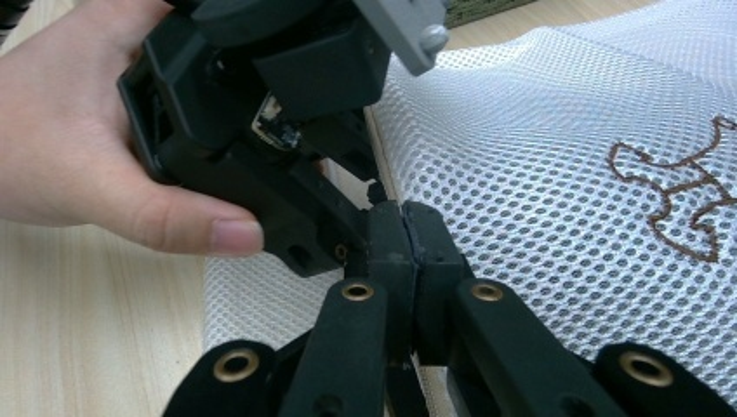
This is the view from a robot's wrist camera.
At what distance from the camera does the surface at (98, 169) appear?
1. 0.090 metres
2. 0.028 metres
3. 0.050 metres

1

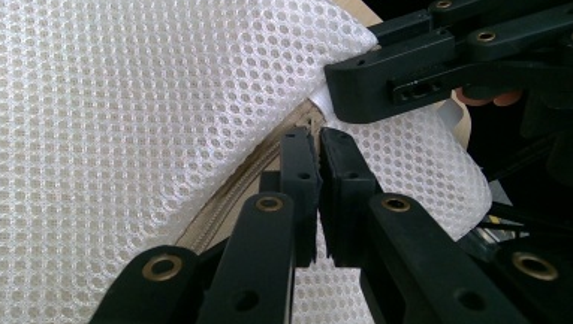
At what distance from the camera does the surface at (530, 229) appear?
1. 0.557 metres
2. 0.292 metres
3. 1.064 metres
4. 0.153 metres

3

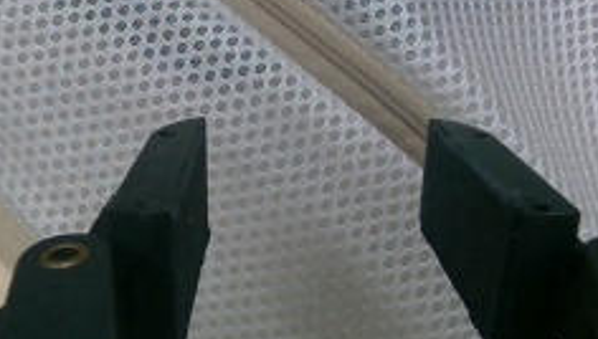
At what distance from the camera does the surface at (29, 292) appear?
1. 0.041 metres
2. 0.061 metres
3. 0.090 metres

2

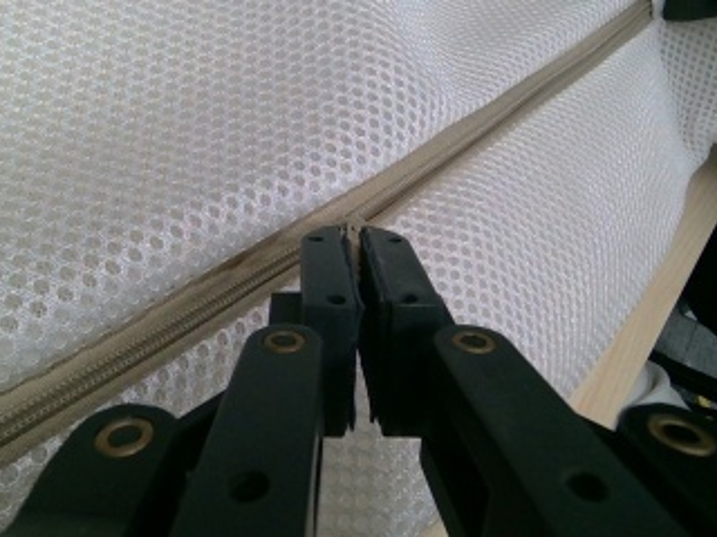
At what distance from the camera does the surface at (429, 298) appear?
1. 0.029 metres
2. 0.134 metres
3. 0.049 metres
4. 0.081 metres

4

